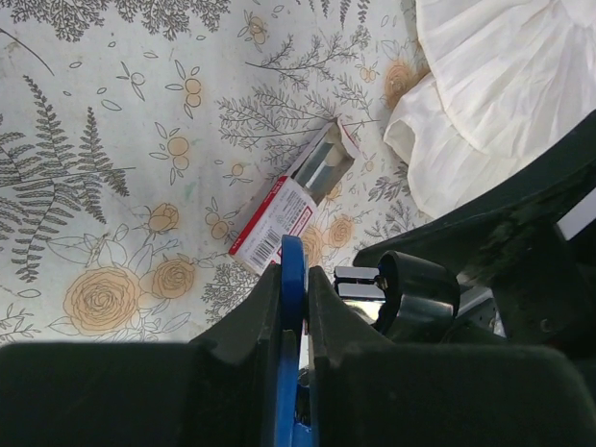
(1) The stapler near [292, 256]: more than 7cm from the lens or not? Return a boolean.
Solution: true
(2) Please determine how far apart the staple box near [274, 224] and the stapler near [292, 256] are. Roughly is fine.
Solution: about 14cm
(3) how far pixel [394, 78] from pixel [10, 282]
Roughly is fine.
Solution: about 31cm
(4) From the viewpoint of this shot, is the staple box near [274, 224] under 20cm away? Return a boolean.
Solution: false
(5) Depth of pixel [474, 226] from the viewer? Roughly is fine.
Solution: about 16cm
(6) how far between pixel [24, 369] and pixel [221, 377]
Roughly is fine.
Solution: about 2cm
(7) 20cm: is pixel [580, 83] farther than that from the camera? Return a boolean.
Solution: true
